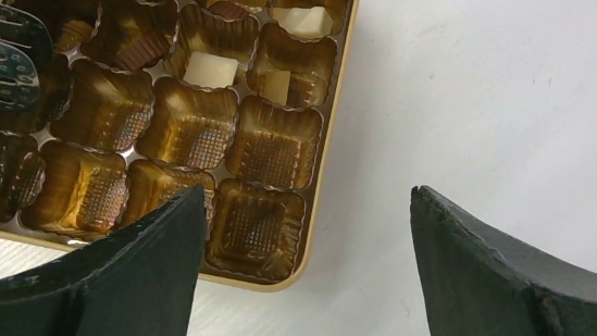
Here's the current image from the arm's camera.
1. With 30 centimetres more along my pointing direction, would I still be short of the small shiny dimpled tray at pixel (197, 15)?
No.
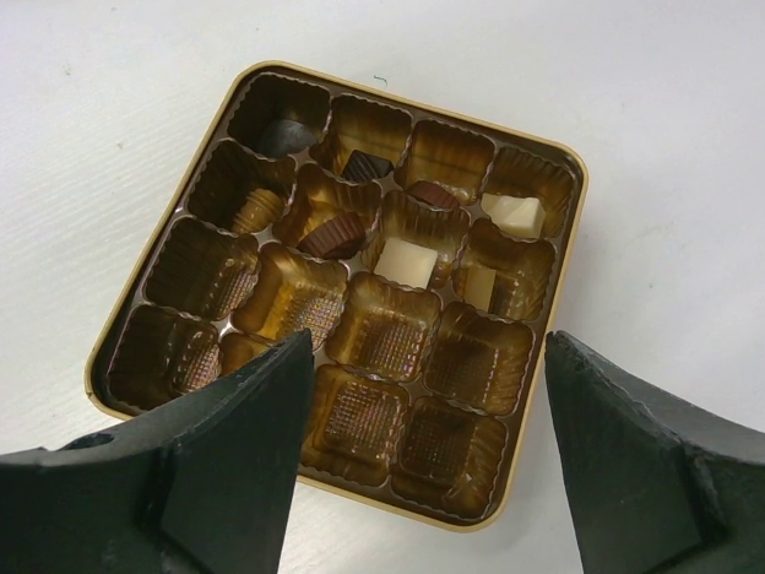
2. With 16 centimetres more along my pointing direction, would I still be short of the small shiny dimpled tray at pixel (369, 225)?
No.
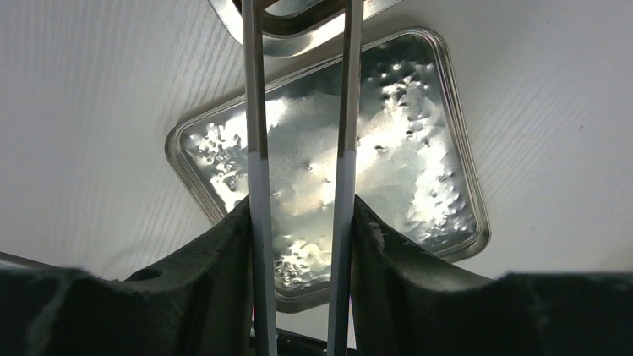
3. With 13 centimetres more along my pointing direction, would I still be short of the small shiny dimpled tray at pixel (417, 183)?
No.
